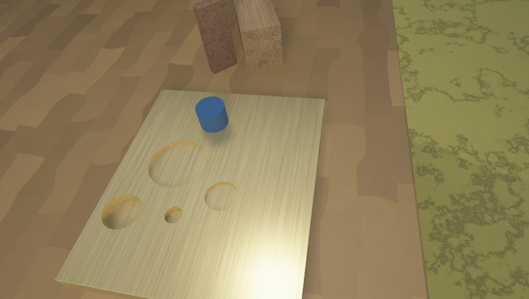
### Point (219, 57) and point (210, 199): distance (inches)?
About 6.7 inches

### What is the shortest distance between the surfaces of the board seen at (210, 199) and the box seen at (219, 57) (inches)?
About 1.7 inches

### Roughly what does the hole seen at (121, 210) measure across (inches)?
About 1.2 inches

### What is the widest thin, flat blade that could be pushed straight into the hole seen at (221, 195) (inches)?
About 1.0 inches

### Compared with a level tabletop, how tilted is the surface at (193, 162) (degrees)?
About 0 degrees

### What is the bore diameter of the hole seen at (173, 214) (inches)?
About 0.5 inches

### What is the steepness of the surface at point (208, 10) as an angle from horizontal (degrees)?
About 90 degrees

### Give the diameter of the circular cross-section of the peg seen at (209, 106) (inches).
About 1.0 inches

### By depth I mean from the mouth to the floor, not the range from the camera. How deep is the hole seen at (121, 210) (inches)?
About 0.4 inches

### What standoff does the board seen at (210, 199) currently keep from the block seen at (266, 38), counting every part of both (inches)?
About 2.1 inches

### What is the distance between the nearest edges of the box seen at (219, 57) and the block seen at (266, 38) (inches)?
About 0.4 inches

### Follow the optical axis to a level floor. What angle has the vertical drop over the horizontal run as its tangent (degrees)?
About 51 degrees

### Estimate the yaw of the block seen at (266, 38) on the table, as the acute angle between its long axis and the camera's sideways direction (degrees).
About 81 degrees

